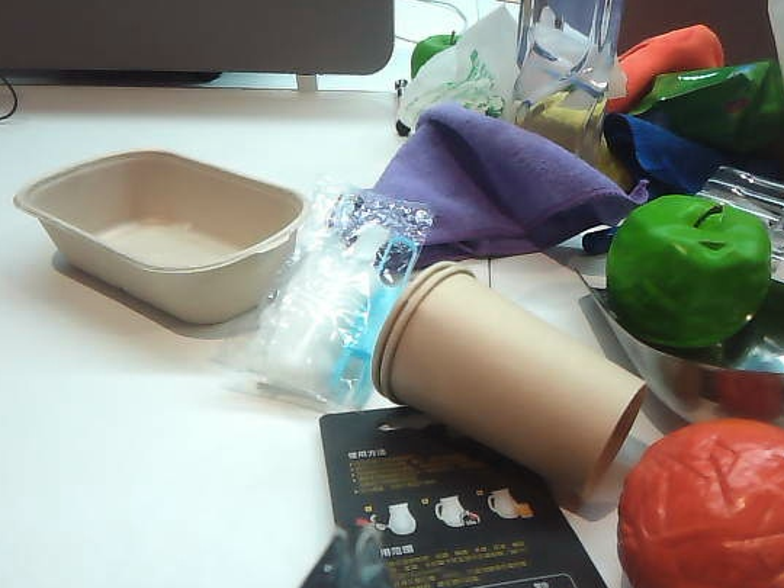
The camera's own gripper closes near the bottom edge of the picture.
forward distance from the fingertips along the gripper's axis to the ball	67 millimetres.
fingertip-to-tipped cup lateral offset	Right by 47 millimetres.
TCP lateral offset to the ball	Right by 100 millimetres.
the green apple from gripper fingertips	270 millimetres.
